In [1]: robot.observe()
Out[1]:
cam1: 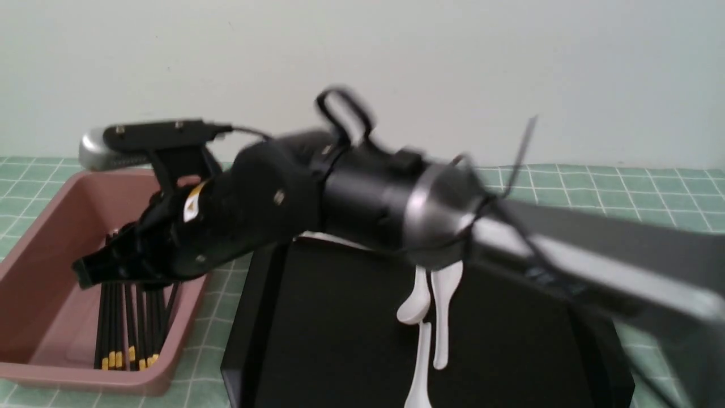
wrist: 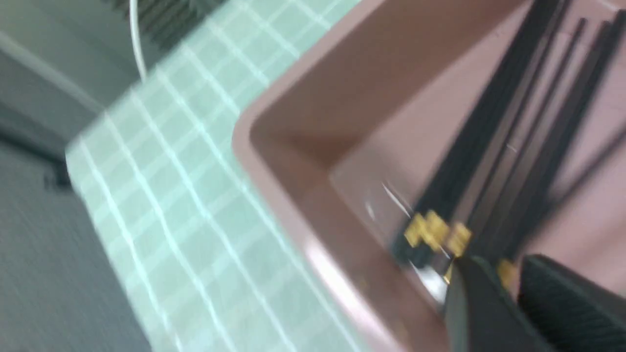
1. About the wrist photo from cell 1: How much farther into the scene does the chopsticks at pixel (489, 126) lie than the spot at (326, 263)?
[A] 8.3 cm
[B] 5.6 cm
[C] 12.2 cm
A
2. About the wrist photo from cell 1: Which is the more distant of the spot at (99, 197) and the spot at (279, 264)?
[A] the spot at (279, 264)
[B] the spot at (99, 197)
B
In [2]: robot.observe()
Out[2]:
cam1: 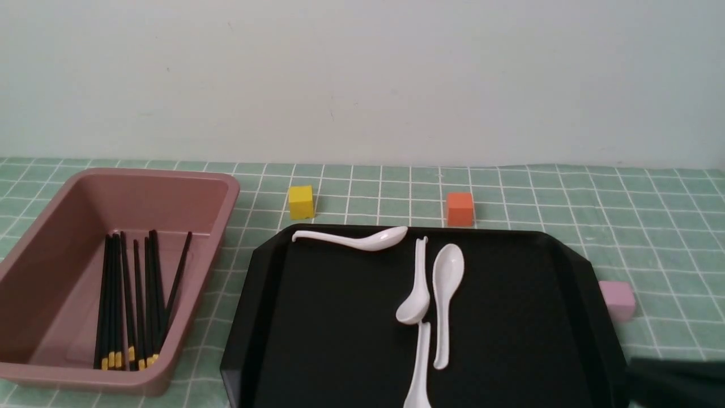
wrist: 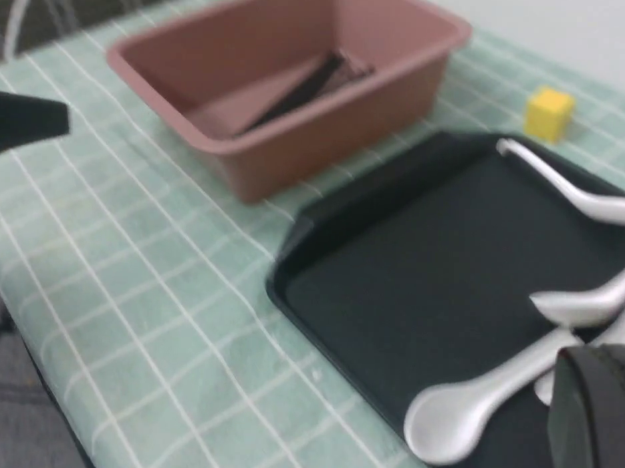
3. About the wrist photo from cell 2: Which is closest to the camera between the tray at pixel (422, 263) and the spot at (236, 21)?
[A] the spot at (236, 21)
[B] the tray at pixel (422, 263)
B
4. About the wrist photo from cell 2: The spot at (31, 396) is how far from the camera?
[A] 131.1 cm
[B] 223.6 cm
A
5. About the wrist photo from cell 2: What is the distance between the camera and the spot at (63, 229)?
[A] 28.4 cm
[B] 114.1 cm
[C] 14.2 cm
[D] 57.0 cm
D
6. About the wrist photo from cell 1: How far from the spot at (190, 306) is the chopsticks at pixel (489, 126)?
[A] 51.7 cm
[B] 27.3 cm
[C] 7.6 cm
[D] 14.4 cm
B
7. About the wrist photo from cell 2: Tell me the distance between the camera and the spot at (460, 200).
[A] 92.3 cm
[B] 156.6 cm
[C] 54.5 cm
C
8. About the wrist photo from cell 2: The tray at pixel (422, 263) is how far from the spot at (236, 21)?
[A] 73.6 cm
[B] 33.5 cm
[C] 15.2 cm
B
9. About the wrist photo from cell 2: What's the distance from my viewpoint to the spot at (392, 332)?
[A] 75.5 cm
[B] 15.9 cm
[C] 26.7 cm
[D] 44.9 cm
D
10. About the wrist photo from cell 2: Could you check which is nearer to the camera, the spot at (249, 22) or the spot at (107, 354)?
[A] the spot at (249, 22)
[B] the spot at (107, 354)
B
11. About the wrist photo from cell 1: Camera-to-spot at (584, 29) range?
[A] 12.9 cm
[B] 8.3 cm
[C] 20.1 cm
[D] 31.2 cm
D
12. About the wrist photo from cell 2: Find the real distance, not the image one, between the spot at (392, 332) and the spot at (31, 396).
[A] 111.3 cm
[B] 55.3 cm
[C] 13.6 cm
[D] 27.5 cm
A
